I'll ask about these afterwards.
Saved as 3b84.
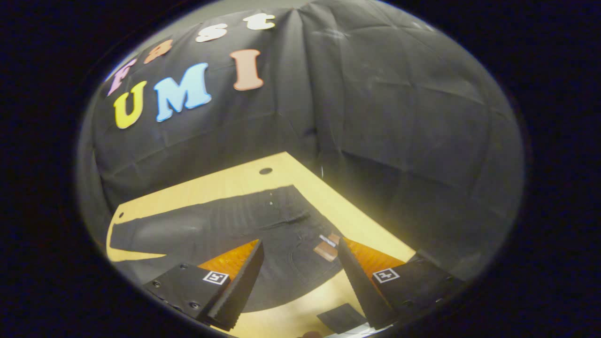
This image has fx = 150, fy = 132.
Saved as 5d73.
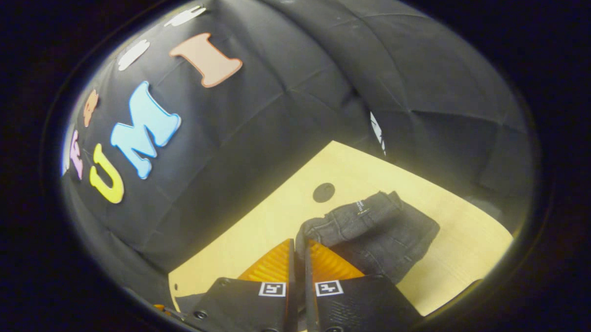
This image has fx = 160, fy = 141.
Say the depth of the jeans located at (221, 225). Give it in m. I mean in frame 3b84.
Looks like 0.355 m.
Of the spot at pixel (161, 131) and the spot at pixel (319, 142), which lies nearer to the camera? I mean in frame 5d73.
The nearer one is the spot at pixel (161, 131).
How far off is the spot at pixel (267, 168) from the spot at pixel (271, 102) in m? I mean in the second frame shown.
0.268 m or so.
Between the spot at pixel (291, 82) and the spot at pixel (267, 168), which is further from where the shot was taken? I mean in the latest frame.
The spot at pixel (267, 168) is the more distant one.
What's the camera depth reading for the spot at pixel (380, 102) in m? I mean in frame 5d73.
About 0.473 m from the camera.
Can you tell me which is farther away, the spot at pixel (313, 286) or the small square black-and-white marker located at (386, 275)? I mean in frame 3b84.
The spot at pixel (313, 286) is farther.
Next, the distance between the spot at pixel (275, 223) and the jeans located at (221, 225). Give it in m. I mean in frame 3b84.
~0.149 m
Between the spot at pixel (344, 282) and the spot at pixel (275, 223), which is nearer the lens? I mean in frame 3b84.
The spot at pixel (344, 282) sits closer.
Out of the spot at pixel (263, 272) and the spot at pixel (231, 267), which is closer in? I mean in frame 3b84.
Closer: the spot at pixel (231, 267)
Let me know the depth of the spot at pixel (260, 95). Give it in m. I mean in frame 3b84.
The depth is 0.652 m.
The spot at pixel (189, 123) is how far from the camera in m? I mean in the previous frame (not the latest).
Depth: 0.570 m.
